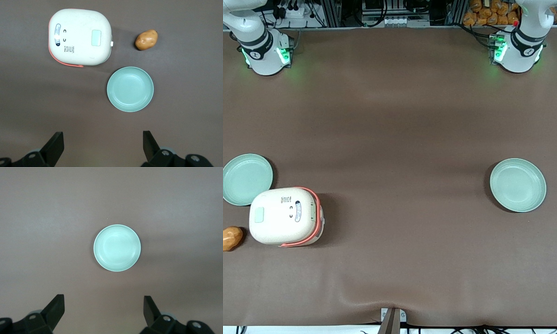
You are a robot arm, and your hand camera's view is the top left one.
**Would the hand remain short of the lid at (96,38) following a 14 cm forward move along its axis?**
yes

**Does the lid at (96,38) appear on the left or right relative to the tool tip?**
Looks like left.

